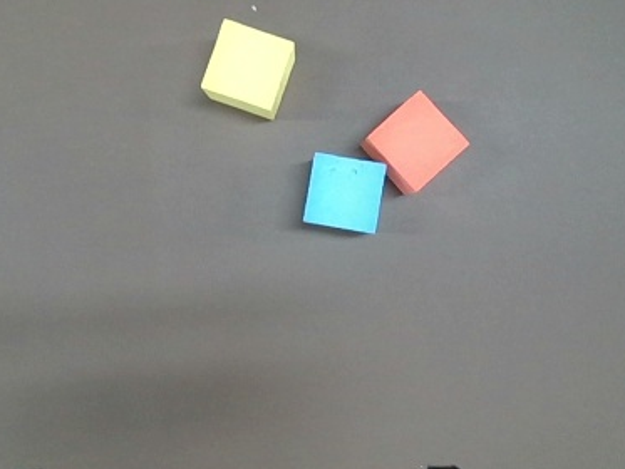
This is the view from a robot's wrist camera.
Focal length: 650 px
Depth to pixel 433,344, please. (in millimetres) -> 605 millimeters from the camera.
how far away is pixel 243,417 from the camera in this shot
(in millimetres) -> 604 millimeters or so.
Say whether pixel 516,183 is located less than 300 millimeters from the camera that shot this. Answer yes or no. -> No.
